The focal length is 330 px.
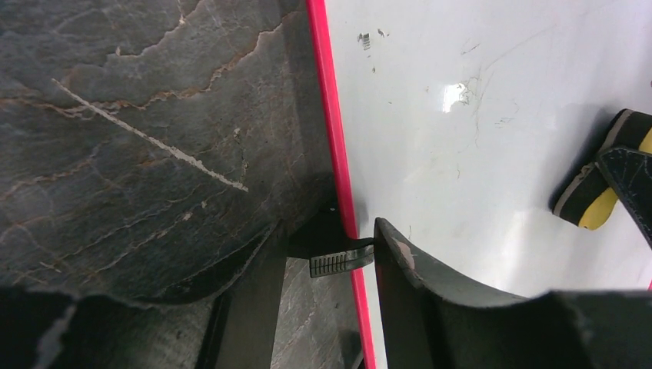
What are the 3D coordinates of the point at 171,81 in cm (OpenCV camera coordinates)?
(-4.7, -3.1, 9.7)

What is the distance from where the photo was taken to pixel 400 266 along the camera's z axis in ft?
0.303

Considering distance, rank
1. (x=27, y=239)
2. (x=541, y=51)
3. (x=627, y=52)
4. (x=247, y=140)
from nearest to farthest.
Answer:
(x=27, y=239)
(x=247, y=140)
(x=541, y=51)
(x=627, y=52)

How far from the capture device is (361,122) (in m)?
0.132

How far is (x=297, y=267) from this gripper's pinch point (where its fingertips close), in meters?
0.034

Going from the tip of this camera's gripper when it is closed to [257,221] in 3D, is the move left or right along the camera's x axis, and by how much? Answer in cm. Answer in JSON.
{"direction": "left", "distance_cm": 2.9}

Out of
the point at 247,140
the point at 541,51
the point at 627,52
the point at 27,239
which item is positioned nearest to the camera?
the point at 27,239

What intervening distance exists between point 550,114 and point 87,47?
19.2 centimetres

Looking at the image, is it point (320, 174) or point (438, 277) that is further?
point (320, 174)

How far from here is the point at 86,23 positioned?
0.251 feet

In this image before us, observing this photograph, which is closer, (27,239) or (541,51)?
(27,239)

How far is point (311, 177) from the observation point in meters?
0.168

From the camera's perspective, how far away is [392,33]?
0.123m

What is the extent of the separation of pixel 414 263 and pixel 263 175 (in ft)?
0.237

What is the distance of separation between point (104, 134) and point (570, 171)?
8.85 inches

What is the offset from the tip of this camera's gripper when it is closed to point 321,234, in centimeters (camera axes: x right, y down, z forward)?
(-0.2, 0.4, 0.2)

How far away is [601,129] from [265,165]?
0.626 feet

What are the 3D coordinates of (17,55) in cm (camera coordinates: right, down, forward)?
(-6.4, -2.7, 6.7)

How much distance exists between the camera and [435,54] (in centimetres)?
13.3

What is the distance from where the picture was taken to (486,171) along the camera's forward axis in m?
0.166

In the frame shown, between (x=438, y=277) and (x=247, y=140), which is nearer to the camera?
(x=438, y=277)

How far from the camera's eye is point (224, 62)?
0.366ft

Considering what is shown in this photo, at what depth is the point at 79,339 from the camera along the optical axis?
3.2 cm

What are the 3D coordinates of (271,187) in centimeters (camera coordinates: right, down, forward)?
(-2.6, 0.1, 14.3)

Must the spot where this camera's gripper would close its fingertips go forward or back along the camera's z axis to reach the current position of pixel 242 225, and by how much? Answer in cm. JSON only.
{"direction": "back", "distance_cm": 1.8}

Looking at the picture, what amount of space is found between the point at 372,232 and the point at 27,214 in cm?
12.0
